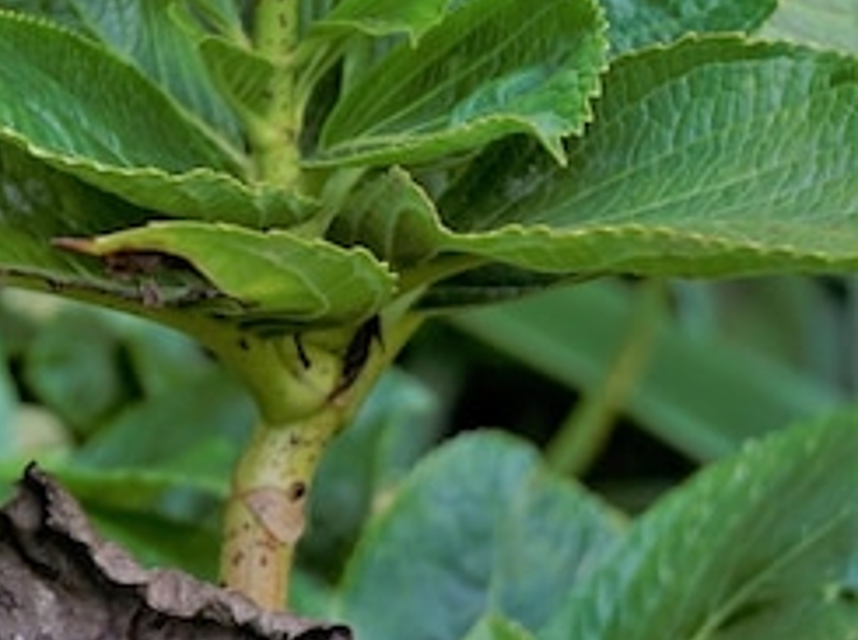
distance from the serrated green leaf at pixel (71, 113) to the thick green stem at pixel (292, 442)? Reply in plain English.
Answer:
In the real scene, the serrated green leaf at pixel (71, 113) and the thick green stem at pixel (292, 442) are separated by 8.0 cm, point to point.
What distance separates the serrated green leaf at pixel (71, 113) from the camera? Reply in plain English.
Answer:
The serrated green leaf at pixel (71, 113) has a depth from the camera of 70.7 cm.
